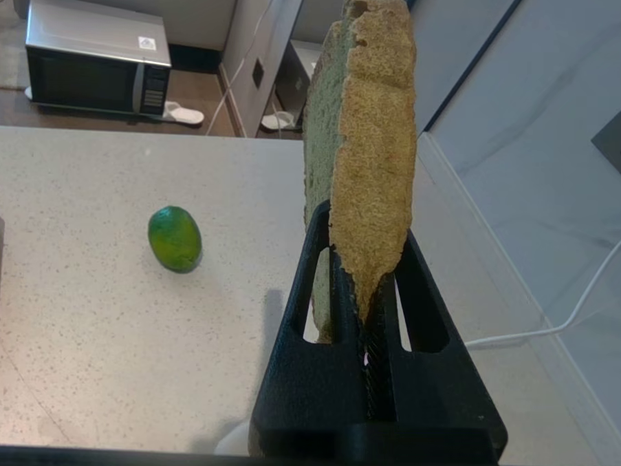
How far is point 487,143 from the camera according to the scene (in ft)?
2.598

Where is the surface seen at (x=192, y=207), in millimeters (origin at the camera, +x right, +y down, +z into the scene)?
(-171, -37, 644)

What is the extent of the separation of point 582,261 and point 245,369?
52.4 cm

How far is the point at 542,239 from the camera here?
714mm

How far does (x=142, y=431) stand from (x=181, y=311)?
0.143 m

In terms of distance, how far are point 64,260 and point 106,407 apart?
0.185 m

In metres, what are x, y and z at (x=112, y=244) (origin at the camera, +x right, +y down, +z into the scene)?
(-0.252, 0.015, 0.562)

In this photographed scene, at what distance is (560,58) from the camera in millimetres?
664

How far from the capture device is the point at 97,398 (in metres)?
0.454

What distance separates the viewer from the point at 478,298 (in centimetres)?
74.8

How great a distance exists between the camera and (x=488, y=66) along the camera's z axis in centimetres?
77.9

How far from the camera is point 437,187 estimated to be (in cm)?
88.5

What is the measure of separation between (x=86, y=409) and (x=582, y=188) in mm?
712

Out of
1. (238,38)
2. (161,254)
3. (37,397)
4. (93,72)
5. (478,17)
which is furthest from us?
(238,38)

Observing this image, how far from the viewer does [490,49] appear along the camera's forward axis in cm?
77.4

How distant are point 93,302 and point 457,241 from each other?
61.3 cm

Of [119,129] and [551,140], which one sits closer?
[551,140]

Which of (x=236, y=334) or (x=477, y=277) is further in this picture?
(x=477, y=277)

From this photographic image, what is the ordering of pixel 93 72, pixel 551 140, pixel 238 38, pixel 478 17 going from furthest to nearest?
pixel 238 38 > pixel 93 72 > pixel 478 17 > pixel 551 140

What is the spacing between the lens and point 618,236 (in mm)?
616

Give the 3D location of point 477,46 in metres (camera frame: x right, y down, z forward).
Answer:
(0.306, -0.341, 0.800)
